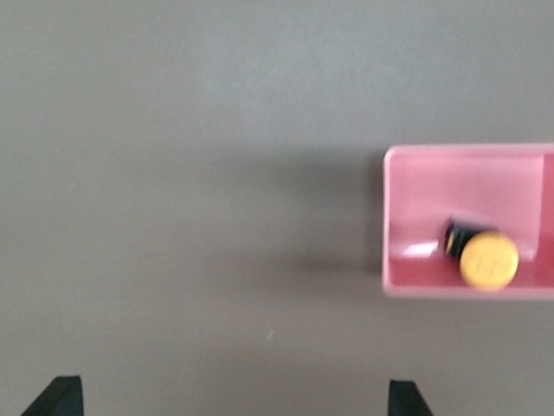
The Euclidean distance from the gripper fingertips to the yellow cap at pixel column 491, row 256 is 26.2 centimeters.
